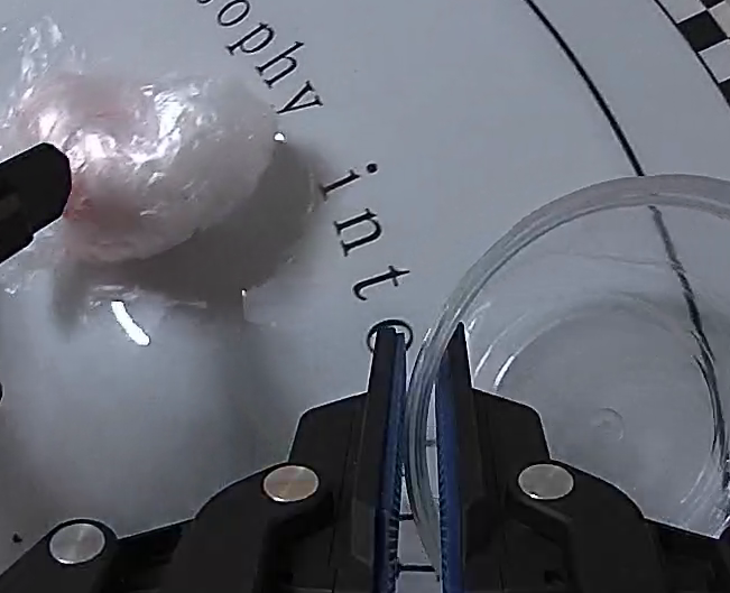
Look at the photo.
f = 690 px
### Camera-to-pixel (624, 102) range?
0.180 meters

### Camera-to-pixel (414, 270) range?
0.183 meters

### Camera-to-pixel (348, 452) range?
0.096 meters

### Camera-to-pixel (304, 311) range?
0.186 meters

### Camera-to-pixel (155, 561) range?
0.079 meters

